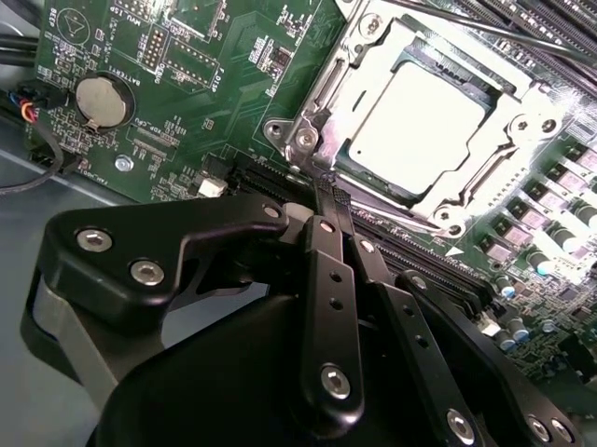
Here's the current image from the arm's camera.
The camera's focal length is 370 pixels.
Identify whichever of the round coin battery at (101, 101) and pixel (409, 343) lies farther from the camera. Format: JSON -> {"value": "round coin battery at (101, 101)"}
how far away is the green motherboard at (186, 103) from the camera in this shot
(Unit: cm) Format: JSON -> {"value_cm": 15.0}
I'd like the distance from the camera to the cpu cover at (507, 130). (Unit: cm) Format: JSON -> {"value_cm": 14.2}
How far away from the viewer does pixel (506, 146) sit, in cm? Format: JSON -> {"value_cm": 14.8}
Which is farther away in this picture, pixel (372, 386) or pixel (31, 25)? Format: JSON -> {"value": "pixel (31, 25)"}
